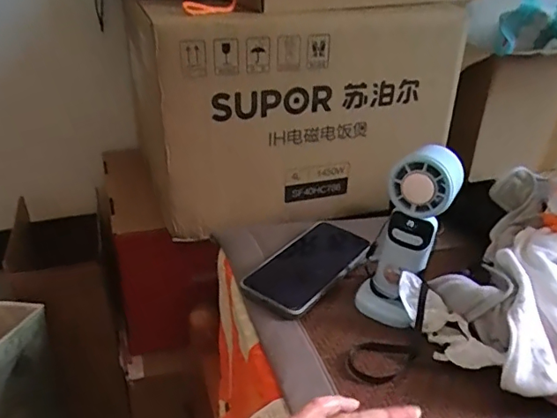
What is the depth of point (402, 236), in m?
0.464
